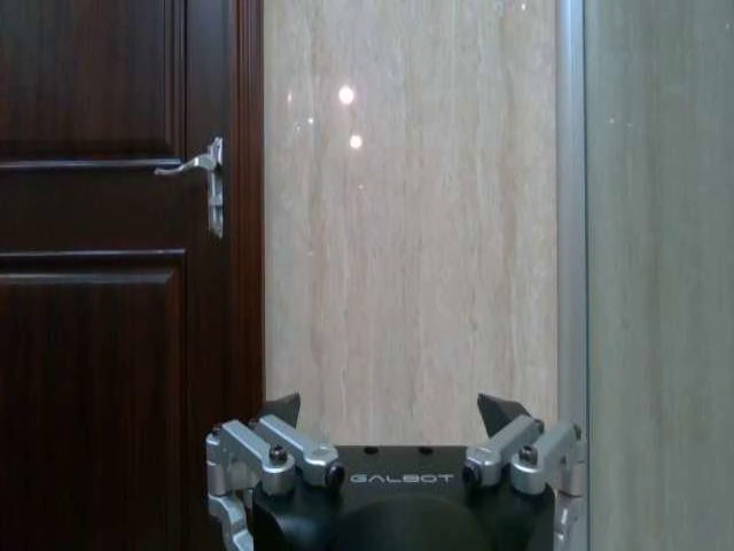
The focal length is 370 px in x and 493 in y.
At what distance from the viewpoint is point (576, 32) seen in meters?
0.62

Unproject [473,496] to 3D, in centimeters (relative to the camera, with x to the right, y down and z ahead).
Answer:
(3.4, 5.5, 12.5)

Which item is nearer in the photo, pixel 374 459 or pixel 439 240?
pixel 374 459

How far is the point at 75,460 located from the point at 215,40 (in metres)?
0.69

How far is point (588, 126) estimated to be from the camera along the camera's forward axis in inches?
24.33

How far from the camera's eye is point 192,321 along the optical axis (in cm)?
74.1

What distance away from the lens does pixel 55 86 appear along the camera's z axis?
74.6 centimetres

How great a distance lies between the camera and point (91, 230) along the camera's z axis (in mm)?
742

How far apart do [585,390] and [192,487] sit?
29.25 inches

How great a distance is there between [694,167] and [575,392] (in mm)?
361

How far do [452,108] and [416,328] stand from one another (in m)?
0.29

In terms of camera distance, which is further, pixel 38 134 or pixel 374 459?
pixel 38 134

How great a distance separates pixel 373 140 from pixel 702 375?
2.117 feet

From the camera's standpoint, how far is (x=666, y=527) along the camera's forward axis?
2.086 ft

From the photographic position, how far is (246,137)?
62.7cm

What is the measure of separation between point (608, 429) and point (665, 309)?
0.603 ft

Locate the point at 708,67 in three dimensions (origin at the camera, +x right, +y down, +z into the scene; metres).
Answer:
(0.574, -0.272, 0.638)

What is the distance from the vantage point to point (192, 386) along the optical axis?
74.0cm

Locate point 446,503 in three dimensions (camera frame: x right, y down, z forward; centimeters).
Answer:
(2.4, 5.4, 12.0)

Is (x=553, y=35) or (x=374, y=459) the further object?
(x=553, y=35)

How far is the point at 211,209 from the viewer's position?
2.410 feet
